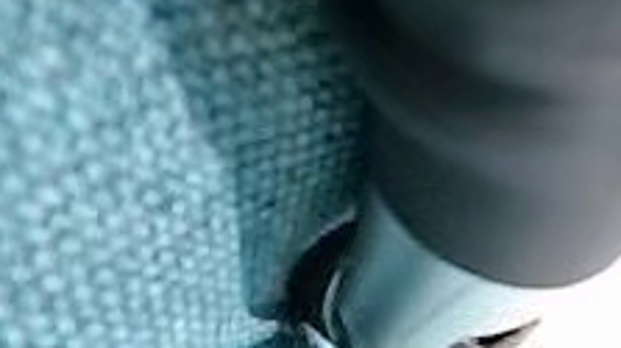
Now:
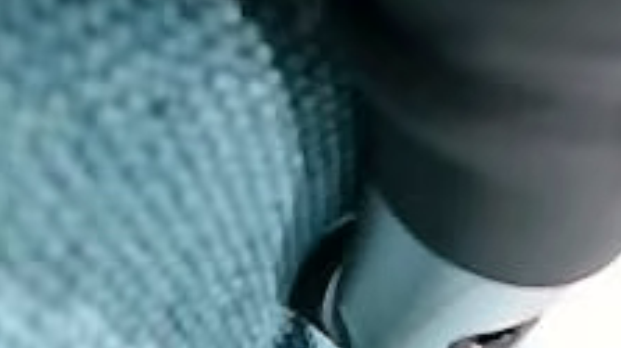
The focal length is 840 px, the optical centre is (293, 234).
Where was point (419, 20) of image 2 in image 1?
on the gripper
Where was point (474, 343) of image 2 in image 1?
on the gripper
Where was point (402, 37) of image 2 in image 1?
on the gripper
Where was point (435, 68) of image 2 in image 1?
on the gripper
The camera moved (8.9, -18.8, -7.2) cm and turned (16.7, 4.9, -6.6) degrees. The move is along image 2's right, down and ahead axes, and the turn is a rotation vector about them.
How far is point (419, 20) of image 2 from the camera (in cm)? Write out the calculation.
Same point in image 1: it moves with the camera, so can't triangulate
Depth ≈ 6.6 cm
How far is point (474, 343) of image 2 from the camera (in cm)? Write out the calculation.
Same point in image 1: it moves with the camera, so can't triangulate
Depth ≈ 8.1 cm
